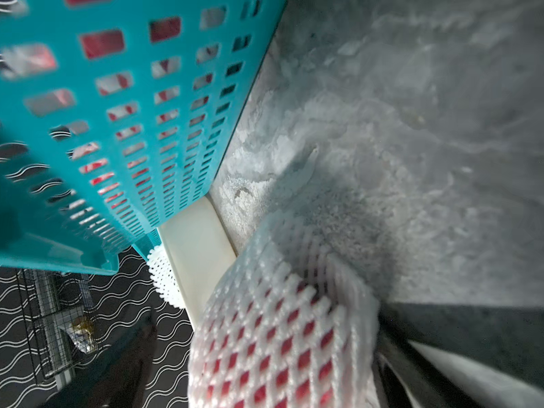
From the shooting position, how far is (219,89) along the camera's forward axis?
0.321ft

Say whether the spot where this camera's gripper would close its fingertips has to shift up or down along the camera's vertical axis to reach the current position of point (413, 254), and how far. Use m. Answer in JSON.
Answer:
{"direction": "up", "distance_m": 0.035}

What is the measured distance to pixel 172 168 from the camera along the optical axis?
0.434ft

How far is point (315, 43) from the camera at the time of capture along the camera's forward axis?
3.01 inches

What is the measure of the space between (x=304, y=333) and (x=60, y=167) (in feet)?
0.306

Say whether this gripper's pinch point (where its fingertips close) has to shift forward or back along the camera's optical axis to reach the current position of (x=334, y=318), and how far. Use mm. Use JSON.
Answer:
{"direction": "back", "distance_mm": 19}

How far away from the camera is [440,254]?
6.5 cm

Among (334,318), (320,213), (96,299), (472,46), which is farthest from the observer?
(96,299)

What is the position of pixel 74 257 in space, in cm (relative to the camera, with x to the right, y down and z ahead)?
(-11.4, 2.9, 12.7)

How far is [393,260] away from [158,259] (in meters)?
0.273

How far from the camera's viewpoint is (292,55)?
3.41 inches

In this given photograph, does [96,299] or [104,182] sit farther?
[96,299]

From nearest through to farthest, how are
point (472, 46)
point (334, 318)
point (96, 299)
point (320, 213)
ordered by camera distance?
point (472, 46)
point (334, 318)
point (320, 213)
point (96, 299)

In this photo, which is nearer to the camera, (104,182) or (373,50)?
(373,50)

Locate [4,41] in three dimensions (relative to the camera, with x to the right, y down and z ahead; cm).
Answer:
(-4.6, -2.6, 3.7)

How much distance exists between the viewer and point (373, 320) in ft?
0.280

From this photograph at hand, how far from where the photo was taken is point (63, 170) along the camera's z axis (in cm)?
7.2

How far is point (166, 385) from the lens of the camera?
64.8cm

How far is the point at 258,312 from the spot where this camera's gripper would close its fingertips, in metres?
0.018

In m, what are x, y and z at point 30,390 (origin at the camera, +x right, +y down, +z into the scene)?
(-0.598, 0.431, 0.548)

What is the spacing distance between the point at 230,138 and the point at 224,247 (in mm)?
125

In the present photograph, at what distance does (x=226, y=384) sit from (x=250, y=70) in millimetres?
118

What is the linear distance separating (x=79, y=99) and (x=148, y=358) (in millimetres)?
85

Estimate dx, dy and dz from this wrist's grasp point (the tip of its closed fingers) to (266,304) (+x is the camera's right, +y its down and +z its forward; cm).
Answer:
(0.1, -1.5, -1.3)

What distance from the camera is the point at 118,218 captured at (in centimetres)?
14.0

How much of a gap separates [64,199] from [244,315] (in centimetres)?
8.2
